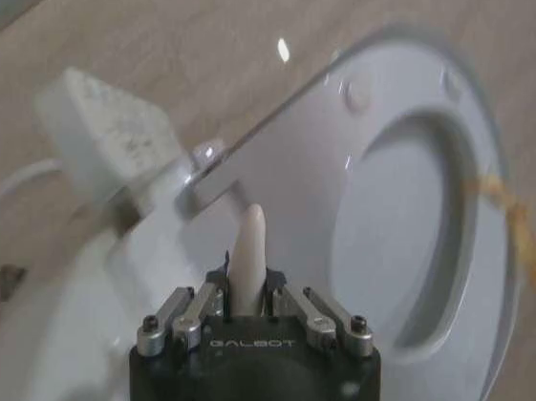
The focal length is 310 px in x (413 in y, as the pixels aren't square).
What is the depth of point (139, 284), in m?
0.294
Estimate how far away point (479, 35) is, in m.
0.780
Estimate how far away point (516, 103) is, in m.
0.808
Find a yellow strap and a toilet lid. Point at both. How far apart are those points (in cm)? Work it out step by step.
Yellow strap: pixel (490, 184), depth ≈ 46.4 cm
Toilet lid: pixel (352, 210), depth ≈ 41.8 cm
Offset across the image ≈ 23.3 cm
Depth offset = 46.4 − 41.8 = 4.6 cm
Straight-line distance = √(offset across the image² + depth offset²) = √(23.3² + 4.6²) = 23.7 cm
